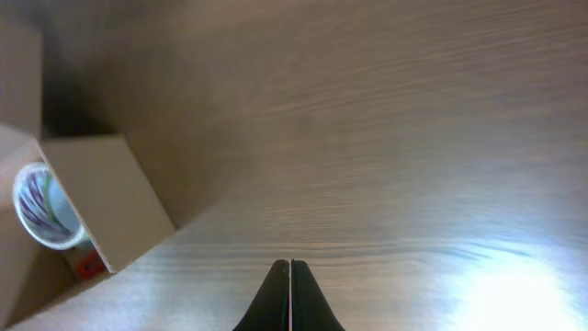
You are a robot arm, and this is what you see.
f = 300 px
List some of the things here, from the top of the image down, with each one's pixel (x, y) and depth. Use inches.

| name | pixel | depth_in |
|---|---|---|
| white cup | [41, 205] | 12.6 |
| red object | [90, 266] | 15.7 |

